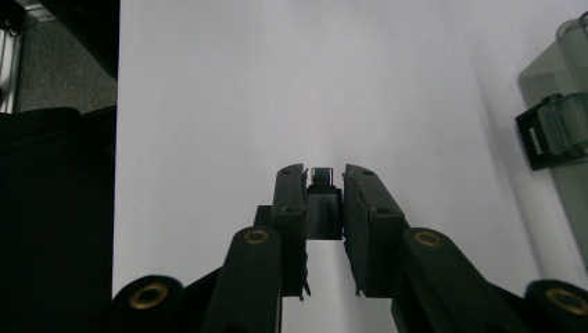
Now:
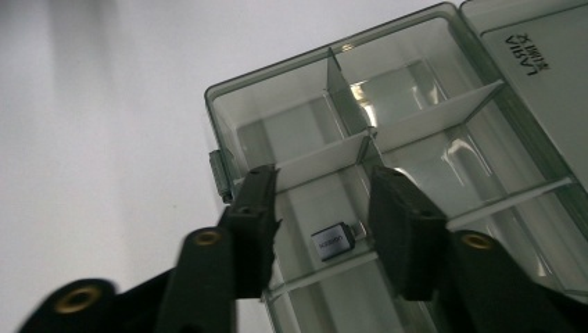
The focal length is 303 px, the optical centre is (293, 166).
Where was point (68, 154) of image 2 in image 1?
[303, 72]
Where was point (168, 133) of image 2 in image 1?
[427, 70]
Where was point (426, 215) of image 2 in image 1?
on the gripper
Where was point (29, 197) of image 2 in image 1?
[258, 111]
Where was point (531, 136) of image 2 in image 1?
out of view
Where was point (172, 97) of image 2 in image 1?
[431, 30]
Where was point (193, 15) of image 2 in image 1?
out of view
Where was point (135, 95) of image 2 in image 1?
[384, 19]
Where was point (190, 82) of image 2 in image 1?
[454, 16]
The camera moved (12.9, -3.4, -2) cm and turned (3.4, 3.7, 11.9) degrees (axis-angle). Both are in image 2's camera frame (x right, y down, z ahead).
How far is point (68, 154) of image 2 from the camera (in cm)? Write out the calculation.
Match in image 1: (303, 72)
Lens distortion: small
With the camera's turn undone = (303, 72) rotated by (-3.4, -3.7, -11.9) degrees = (266, 93)
Parallax in x = 266 - 68 = 198 px
Pixels from centre = 266 - 293 = -27 px
Depth = (focal length * move right - pixels from centre * move ahead) / parallax = (303 * 12.9 - (-27) * (-2)) / 198 = (3908.7 - 54) / 198 = 3854.7 / 198 = 19.5 cm
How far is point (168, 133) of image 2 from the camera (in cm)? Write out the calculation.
Match in image 1: (427, 70)
Lens distortion: small
With the camera's turn undone = (427, 70) rotated by (-3.4, -3.7, -11.9) degrees = (382, 69)
Parallax in x = 382 - 168 = 214 px
Pixels from centre = 382 - 293 = 89 px
Depth = (focal length * move right - pixels from centre * move ahead) / parallax = (303 * 12.9 - 89 * (-2)) / 214 = (3908.7 - (-178)) / 214 = 4086.7 / 214 = 19.1 cm
